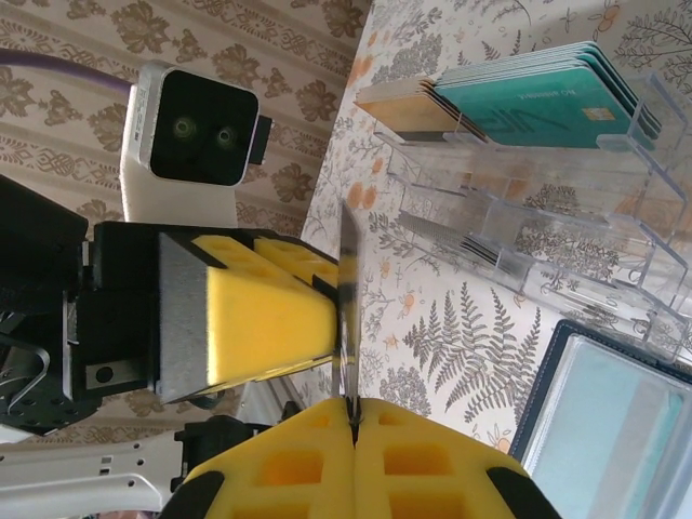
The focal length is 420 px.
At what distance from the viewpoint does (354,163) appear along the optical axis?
1.857 ft

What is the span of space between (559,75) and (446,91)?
65 millimetres

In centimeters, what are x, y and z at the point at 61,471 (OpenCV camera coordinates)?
(-25.6, 18.9, 37.0)

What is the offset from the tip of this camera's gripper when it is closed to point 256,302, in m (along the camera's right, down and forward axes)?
(-0.027, -0.023, 0.026)

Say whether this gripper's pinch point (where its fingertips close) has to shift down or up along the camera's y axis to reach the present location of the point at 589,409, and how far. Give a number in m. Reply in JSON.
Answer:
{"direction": "down", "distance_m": 0.045}

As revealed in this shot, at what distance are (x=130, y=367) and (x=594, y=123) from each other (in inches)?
7.96

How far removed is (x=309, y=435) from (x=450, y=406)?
0.278 metres

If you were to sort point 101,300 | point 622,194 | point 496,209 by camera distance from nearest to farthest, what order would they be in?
point 101,300 < point 622,194 < point 496,209

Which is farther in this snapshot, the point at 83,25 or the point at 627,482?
the point at 83,25

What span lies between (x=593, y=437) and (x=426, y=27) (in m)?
0.440

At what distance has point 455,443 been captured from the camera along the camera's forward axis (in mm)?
70

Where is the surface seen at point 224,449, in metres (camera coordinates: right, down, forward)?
(-0.126, 0.191, 0.423)

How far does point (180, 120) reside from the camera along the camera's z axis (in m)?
0.160

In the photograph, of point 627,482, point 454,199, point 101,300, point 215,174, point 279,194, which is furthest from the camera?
point 279,194

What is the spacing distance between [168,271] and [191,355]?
1.20 inches

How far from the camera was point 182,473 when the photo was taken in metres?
0.400

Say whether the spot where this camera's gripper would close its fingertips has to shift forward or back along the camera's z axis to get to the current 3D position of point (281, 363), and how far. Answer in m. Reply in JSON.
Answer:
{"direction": "forward", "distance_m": 0.026}

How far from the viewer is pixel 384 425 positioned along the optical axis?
0.253 ft

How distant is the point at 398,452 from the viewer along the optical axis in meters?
0.069

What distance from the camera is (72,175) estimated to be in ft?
1.934

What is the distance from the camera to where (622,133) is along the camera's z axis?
0.529ft

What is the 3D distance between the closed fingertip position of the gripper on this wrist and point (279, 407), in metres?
0.556

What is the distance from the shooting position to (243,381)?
0.122m

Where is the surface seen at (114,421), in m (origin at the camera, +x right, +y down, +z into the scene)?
(-0.388, 0.267, 0.689)

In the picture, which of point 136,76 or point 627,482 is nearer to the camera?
point 627,482

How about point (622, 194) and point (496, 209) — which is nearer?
point (622, 194)

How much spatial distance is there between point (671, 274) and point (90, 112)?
2.207 ft
